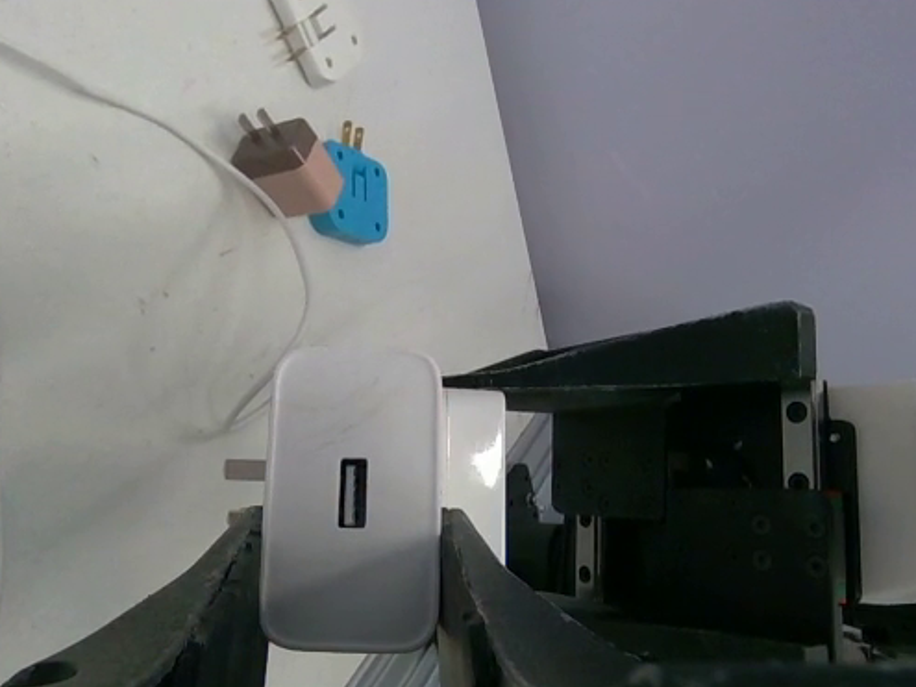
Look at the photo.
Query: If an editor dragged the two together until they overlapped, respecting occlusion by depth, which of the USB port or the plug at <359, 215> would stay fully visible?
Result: The USB port
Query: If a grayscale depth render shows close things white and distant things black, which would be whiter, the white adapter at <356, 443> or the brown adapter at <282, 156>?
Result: The white adapter
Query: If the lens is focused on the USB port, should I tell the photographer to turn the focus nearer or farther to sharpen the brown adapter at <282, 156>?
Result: Farther
